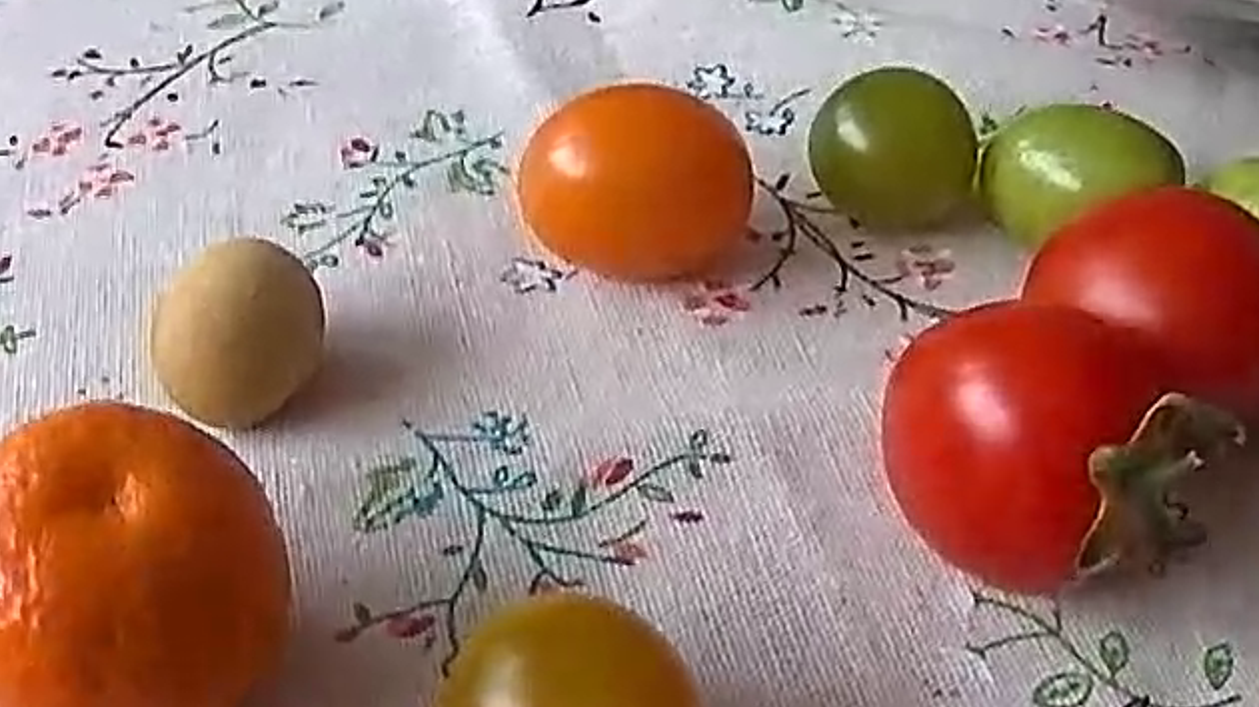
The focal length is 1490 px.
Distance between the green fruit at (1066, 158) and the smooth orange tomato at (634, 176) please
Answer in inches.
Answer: 2.7 inches
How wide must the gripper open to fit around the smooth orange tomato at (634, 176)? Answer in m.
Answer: 0.036 metres
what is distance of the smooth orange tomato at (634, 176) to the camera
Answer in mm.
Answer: 217 millimetres
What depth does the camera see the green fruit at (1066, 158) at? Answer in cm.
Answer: 22.7 centimetres
